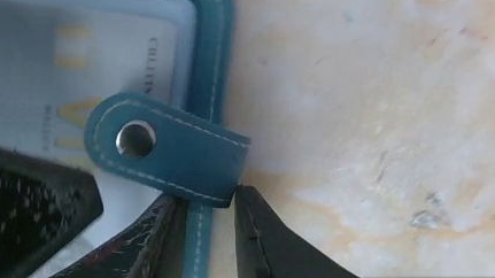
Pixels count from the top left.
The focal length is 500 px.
In the approach direction, what's the distance between the fingertips and the teal rectangular folding card holder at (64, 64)? -> Something like 2 cm.
Do we move right or left to line up with the teal rectangular folding card holder? -> Hmm, left.
